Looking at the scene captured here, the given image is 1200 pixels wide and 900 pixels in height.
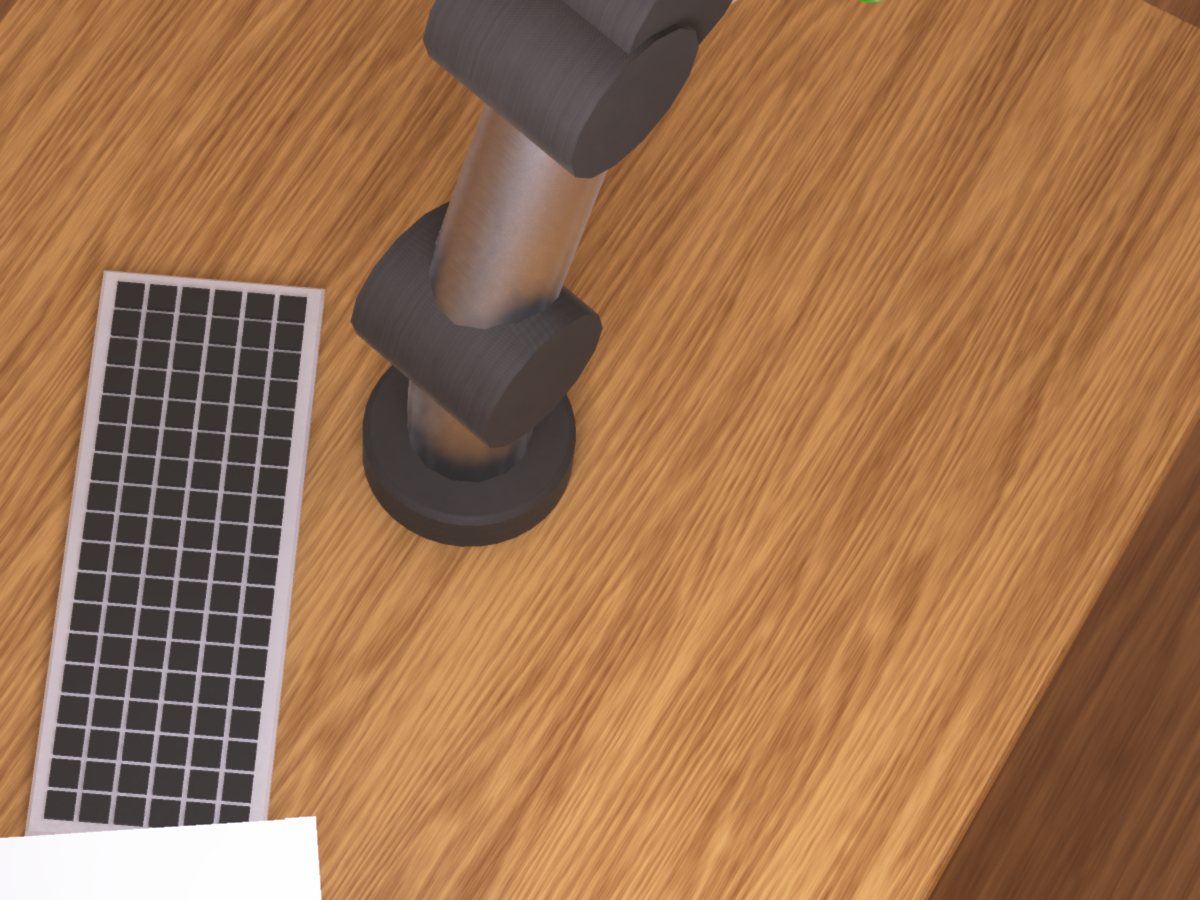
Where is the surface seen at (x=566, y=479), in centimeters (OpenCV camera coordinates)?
(-1.9, 1.7, 228.1)

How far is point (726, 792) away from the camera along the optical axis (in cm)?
221.7

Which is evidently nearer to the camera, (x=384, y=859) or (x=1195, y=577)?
(x=384, y=859)

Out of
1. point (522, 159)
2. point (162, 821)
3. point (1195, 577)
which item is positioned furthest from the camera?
point (1195, 577)

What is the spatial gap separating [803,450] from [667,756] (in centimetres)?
21.2

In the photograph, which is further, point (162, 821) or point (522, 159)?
point (162, 821)

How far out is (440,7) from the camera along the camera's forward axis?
195.9 cm

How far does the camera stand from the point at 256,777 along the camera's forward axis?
2189mm

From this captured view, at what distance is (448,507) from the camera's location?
225.0 cm

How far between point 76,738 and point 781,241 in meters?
0.526

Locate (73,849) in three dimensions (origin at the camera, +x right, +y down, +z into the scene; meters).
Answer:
(-0.247, 0.187, 1.863)

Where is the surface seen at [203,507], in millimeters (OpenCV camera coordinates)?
(-225, 33, 2261)

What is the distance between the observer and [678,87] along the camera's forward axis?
2001 millimetres

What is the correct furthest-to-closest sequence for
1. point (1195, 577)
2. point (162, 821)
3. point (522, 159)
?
point (1195, 577) > point (162, 821) > point (522, 159)

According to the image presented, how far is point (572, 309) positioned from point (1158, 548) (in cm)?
111.3

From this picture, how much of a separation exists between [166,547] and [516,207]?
1.099 ft

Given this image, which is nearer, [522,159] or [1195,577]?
[522,159]

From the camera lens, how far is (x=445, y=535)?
226.4 centimetres

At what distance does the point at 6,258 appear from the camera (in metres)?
2.348

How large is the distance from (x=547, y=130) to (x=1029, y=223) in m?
0.536

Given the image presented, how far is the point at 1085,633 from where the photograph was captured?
3100 mm

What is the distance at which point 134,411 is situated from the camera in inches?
90.03

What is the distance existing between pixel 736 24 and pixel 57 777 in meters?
0.647
